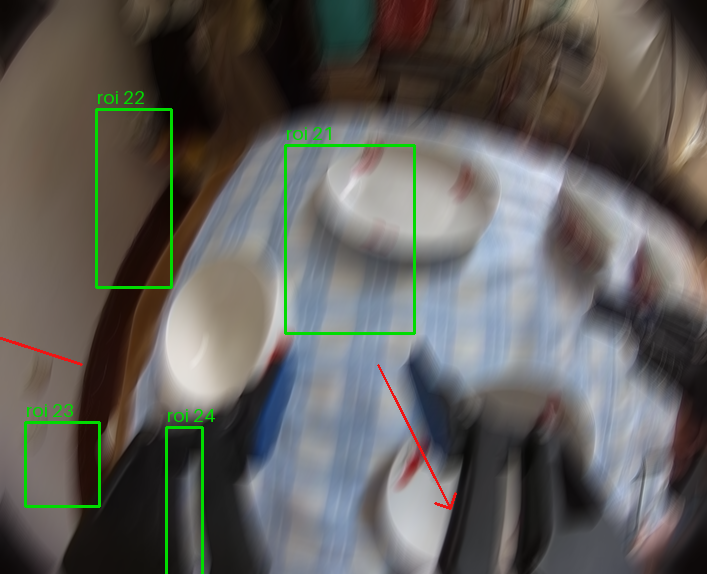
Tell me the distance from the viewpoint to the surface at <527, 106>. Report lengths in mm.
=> Around 569 millimeters
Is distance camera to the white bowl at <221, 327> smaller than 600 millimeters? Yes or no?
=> Yes
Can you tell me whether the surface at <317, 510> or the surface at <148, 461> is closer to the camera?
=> The surface at <148, 461>
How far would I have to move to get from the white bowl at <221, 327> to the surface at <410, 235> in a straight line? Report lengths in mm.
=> Around 206 millimeters
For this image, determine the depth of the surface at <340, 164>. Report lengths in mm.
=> Around 297 millimeters
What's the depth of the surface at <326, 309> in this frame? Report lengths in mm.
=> Around 239 millimeters
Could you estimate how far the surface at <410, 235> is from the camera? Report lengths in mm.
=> Around 266 millimeters
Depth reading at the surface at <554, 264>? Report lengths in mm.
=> Around 237 millimeters
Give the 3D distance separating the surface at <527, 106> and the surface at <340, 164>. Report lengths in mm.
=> Around 755 millimeters
